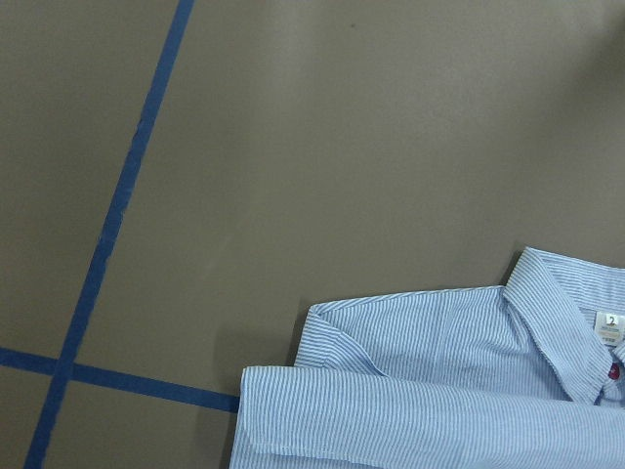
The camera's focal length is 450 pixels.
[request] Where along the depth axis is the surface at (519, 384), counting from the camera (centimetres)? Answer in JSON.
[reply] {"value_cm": 32.4}
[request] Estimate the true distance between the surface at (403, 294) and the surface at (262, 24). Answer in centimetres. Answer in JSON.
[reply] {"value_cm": 21.8}
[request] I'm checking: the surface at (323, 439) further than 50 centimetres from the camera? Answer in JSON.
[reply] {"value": false}
